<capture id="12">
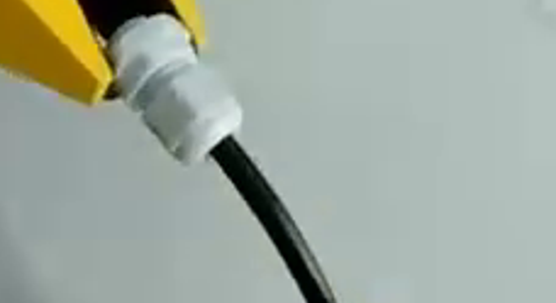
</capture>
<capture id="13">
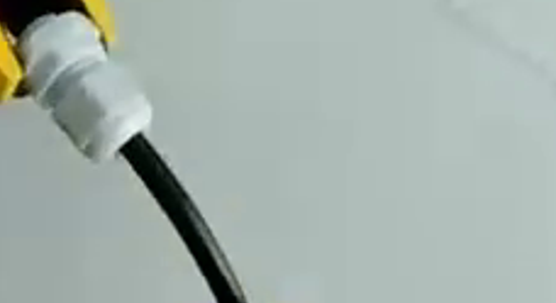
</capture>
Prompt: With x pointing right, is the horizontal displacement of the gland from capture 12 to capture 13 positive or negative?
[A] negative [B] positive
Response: A

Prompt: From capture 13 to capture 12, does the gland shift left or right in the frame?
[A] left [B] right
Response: B

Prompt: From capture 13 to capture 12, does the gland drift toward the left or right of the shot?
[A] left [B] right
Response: B

